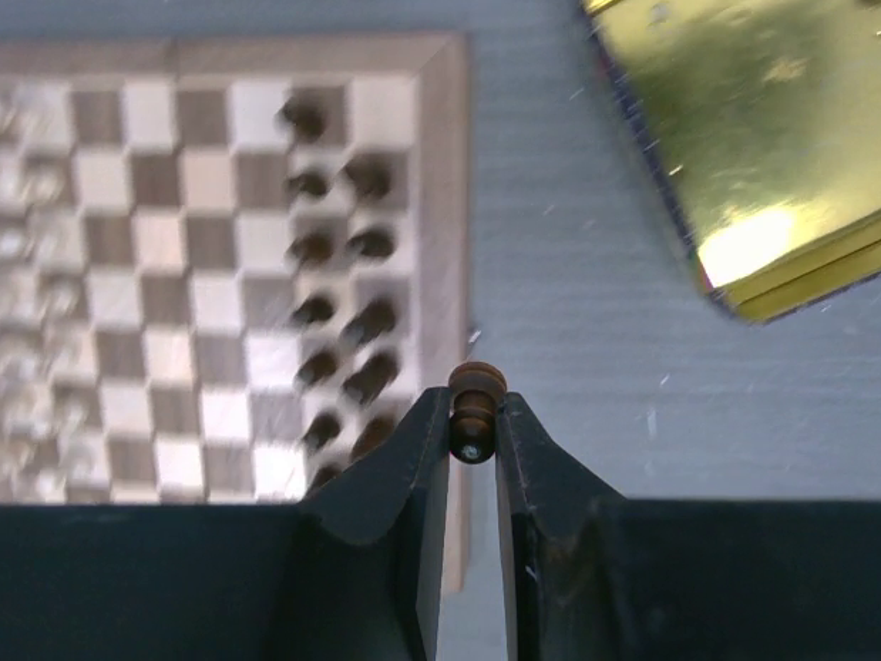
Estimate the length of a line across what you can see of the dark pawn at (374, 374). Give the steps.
Physical span ≈ 3.0 cm
Edges: (350, 399), (392, 356)
Apparent span = √((392 - 350)² + (399 - 356)²) = 60 px
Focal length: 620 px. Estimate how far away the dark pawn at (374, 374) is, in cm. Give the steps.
Distance = focal length · physical span / apparent span = 620 · 3.0 / 60 = 31.0 cm
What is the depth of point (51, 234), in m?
0.323
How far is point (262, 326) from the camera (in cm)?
31.9
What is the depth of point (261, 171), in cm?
30.3
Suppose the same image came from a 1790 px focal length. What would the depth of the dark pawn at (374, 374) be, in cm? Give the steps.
Distance = focal length · physical span / apparent span = 1790 · 3.0 / 60 = 89.5 cm
